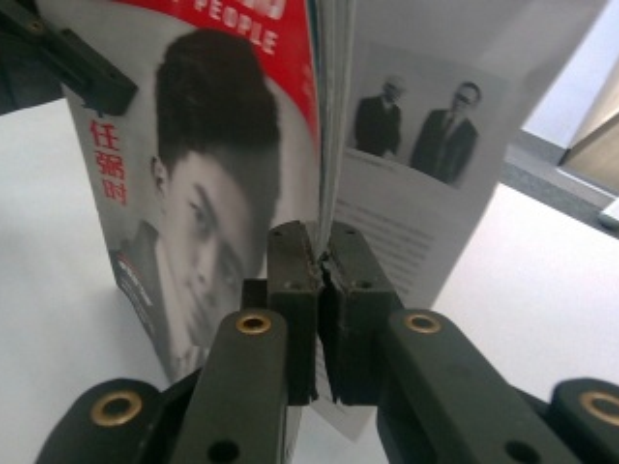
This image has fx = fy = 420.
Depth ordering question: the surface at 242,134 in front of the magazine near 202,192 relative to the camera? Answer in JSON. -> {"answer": true}
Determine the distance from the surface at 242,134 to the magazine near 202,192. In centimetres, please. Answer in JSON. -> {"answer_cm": 3.7}
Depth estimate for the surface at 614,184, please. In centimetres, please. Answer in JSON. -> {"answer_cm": 166.5}
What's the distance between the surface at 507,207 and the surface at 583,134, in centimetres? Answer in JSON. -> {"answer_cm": 157.3}
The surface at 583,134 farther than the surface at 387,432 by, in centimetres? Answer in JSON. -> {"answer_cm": 163.4}
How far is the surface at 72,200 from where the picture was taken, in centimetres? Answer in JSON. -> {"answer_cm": 39.2}
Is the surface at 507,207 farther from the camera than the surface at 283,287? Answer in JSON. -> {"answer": true}
